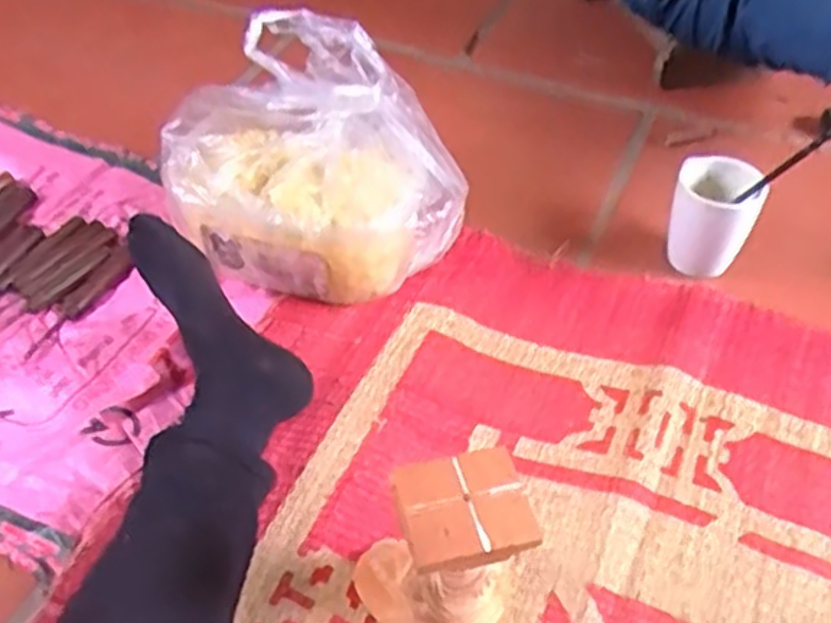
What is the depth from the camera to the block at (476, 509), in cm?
54.5
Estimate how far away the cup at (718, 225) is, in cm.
91.5
